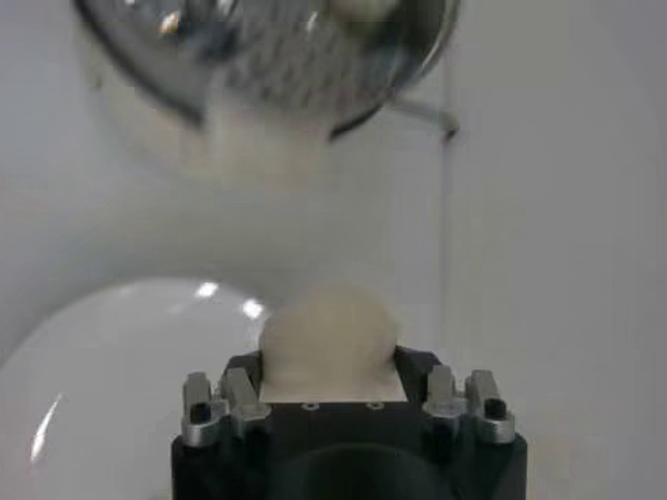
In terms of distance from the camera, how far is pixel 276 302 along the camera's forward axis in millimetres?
482

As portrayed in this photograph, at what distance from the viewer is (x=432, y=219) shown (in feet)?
1.940

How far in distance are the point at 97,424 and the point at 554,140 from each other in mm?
632

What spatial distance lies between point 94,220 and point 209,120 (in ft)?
0.657

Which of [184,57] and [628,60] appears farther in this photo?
[628,60]

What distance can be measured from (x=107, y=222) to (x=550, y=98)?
56.5 cm

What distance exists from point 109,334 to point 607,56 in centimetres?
71.3

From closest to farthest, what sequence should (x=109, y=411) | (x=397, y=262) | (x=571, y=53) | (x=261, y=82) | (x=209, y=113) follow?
(x=209, y=113), (x=261, y=82), (x=109, y=411), (x=397, y=262), (x=571, y=53)

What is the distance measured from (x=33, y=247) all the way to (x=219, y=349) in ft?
0.633

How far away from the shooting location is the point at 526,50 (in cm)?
61.1

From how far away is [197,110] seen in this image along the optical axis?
0.308 meters

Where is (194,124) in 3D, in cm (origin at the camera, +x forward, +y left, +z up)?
(31.7, 9.9, 9.0)

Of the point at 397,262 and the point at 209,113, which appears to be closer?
the point at 209,113

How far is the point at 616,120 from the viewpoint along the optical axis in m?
0.635

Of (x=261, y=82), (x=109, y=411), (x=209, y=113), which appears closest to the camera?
(x=209, y=113)

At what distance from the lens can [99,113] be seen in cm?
42.3

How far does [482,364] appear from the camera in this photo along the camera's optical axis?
56.6 cm

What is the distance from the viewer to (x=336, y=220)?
0.527m

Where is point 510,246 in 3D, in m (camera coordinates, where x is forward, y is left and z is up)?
(0.592, -0.229, 0.004)

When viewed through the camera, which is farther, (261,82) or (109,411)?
(109,411)

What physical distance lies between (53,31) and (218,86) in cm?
25.4

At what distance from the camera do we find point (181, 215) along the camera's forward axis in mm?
447

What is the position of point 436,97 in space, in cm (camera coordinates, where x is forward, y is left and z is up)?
(61.5, -13.9, 20.6)
